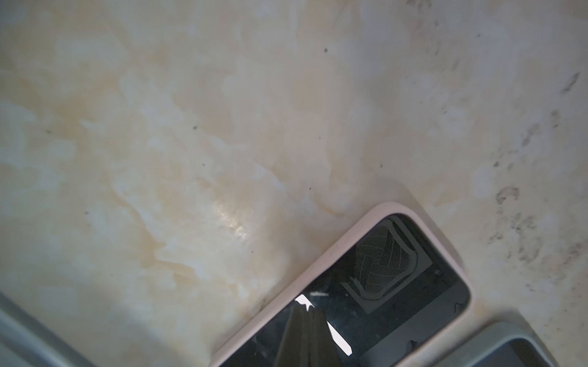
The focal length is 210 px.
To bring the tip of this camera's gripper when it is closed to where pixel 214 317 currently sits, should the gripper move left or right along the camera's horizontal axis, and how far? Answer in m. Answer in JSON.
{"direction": "left", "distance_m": 0.050}

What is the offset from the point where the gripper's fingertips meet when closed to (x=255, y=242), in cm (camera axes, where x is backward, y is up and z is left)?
(-1.6, 2.6, 2.4)

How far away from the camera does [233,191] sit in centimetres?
10.6

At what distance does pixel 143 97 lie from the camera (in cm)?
9.6

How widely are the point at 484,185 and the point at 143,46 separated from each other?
17.7cm

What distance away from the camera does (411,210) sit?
0.107m

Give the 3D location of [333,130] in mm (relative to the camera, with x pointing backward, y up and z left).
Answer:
(-101, 29, -16)

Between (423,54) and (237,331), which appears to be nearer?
(423,54)

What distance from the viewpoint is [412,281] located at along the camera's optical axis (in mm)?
112

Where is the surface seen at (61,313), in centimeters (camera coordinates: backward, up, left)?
(-11.5, -6.3, 13.4)

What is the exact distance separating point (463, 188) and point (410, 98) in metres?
0.052

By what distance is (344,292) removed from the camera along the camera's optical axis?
0.370 ft

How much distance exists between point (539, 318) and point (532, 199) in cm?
7.2

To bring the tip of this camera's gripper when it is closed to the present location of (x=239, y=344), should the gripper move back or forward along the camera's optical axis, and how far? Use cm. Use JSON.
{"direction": "forward", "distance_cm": 2.4}

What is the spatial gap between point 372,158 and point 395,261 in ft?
0.172

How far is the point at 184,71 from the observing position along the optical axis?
0.094 m

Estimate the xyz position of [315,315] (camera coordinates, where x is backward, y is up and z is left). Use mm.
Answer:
(-82, -45, -6)

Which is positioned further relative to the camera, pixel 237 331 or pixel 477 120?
pixel 237 331

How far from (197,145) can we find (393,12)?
107 mm

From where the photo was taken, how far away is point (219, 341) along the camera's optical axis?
12.2cm

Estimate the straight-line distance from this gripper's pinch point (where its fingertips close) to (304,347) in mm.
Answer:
30

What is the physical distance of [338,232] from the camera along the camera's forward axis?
0.111 meters

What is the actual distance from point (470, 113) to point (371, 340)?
126 millimetres

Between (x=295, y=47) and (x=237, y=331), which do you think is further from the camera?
(x=237, y=331)

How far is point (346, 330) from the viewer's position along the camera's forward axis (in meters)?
0.117
